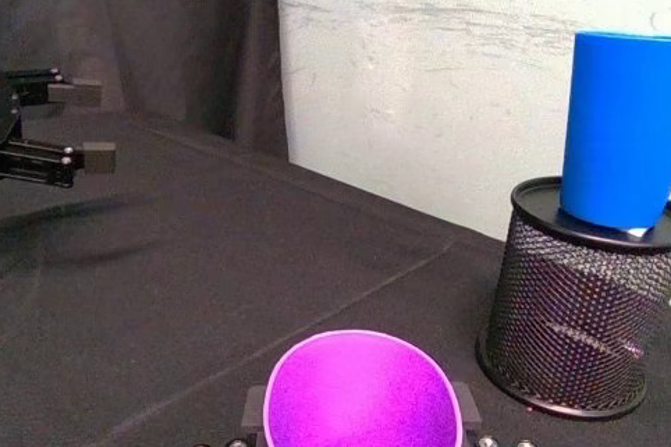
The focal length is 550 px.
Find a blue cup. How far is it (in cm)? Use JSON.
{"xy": [645, 89], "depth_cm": 21.8}
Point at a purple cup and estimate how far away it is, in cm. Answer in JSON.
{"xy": [361, 407], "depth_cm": 17.1}
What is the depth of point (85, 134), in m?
0.70
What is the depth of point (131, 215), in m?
0.47
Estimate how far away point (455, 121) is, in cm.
77.1
